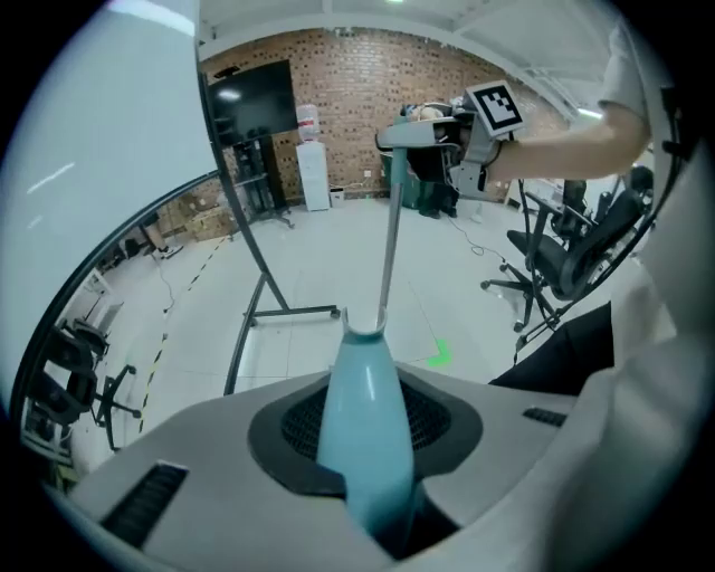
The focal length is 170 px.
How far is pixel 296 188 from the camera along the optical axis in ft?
7.08

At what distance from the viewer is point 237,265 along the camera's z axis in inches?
53.05

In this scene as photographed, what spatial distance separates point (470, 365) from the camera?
0.72 metres

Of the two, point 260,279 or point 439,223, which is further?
point 439,223

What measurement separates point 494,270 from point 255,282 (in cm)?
198.2

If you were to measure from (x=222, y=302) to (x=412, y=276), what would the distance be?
4.666 ft

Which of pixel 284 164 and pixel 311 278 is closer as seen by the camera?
pixel 311 278

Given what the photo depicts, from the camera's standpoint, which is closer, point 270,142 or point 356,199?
point 270,142

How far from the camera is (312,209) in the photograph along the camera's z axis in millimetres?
2080

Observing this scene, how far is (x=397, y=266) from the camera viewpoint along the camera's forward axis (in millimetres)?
1281

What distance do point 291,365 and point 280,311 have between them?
11.90 inches

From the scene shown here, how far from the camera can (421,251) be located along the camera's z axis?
1409 millimetres

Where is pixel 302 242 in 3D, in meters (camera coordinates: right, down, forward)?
(-0.544, -0.375, 1.548)

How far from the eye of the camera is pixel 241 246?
5.193 ft

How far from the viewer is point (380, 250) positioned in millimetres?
1429

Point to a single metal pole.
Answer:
[388,251]

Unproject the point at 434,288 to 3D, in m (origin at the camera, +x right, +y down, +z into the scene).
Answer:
(0.520, 0.048, 1.105)

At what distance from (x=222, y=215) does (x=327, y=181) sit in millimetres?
1427
